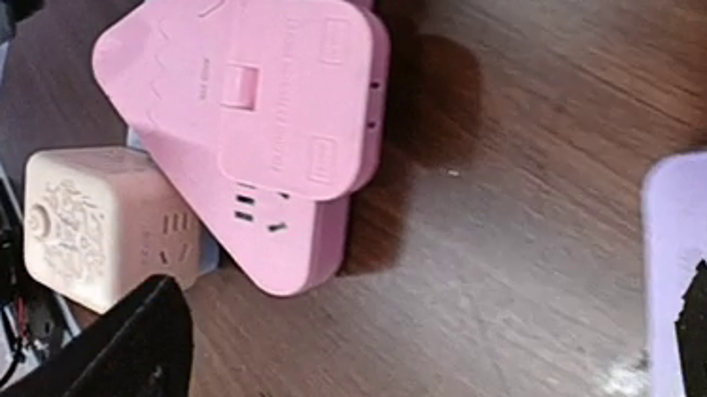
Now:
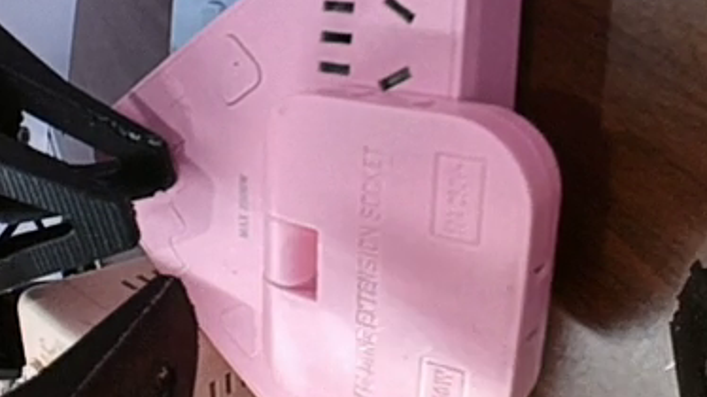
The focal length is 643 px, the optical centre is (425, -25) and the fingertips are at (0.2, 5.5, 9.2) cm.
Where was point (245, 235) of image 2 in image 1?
[204, 98]
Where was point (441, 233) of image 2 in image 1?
[325, 61]
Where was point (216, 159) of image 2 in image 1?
[187, 52]
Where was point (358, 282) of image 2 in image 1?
[279, 95]
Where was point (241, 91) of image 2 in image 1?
[210, 7]
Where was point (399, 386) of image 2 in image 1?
[298, 157]
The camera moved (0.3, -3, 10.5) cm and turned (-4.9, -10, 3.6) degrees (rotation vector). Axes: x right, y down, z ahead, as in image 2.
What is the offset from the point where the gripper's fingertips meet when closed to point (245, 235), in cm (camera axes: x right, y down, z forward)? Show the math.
Match in image 1: (204, 98)
Lens distortion: noticeable, but triangulation still works here
With the camera's turn undone = (204, 98) rotated by (4.9, 10, -3.6) degrees = (331, 47)
Shift in y = 47 - 235 = -188 px
Pixels from centre = 47 - (-25) = 72 px
Depth = (focal length * move down - pixels from centre * move ahead) / shift = (643 * (-3) - 72 * 10.5) / (-188) = (-1929 - 756) / (-188) = -2685 / (-188) = 14.3 cm
Right of the camera: about -4.4 cm
Down from the camera: about 6.3 cm
From the fingertips = (right, down, depth) - fingertips = (-4.4, 6.3, 14.3) - (0.2, 5.5, 9.2) = (-4.6, 0.8, 5.1) cm
Between the fingers? no
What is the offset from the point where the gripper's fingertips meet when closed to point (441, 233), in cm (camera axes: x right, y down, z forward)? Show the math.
Match in image 1: (325, 61)
Lens distortion: noticeable, but triangulation still works here
With the camera's turn undone = (325, 61) rotated by (4.9, 10, -3.6) degrees = (442, 7)
Shift in y = 7 - 233 = -226 px
Pixels from centre = 7 - (-25) = 32 px
Depth = (focal length * move down - pixels from centre * move ahead) / shift = (643 * (-3) - 32 * 10.5) / (-226) = (-1929 - 336) / (-226) = -2265 / (-226) = 10.0 cm
Right of the camera: about 0.3 cm
Down from the camera: about 4.2 cm
From the fingertips = (right, down, depth) - fingertips = (0.3, 4.2, 10.0) - (0.2, 5.5, 9.2) = (0.1, -1.3, 0.8) cm
Between the fingers? maybe
